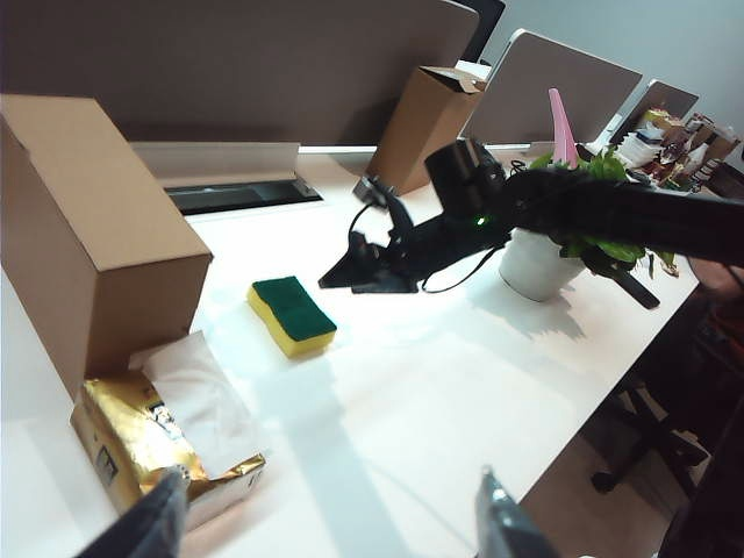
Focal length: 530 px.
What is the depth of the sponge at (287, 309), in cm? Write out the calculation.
Actual size ~ 11.1 cm
Edges: (265, 280), (317, 349)
Apparent size = sqrt((317 - 265)**2 + (349 - 280)**2) = 86 px
Depth = focal length * actual size / apparent size = 530 * 11.1 / 86 = 68.4 cm
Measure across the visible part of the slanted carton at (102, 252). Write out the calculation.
Actual size ~ 25.7 cm
Edges: (20, 95), (151, 346)
Apparent size = sqrt((151 - 20)**2 + (346 - 95)**2) = 283 px
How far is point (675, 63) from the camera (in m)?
3.446
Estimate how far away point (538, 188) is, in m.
0.492
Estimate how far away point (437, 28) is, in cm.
103.8
